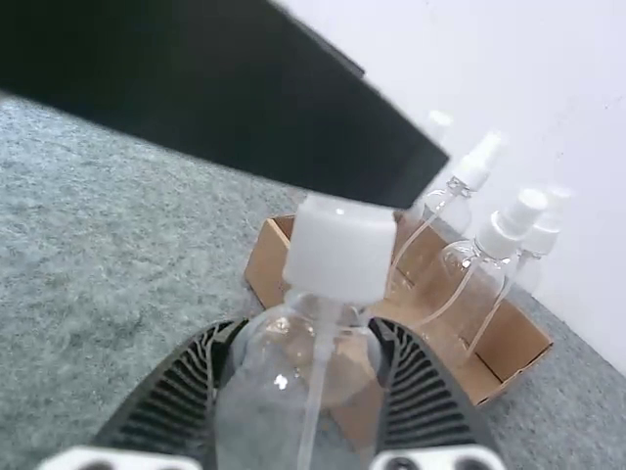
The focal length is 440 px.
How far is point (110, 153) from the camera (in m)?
0.36
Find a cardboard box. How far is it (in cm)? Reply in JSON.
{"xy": [514, 343], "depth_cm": 32.2}
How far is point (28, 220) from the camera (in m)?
0.27
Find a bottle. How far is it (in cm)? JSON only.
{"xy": [455, 294], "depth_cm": 26.9}
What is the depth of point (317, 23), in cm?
62.2
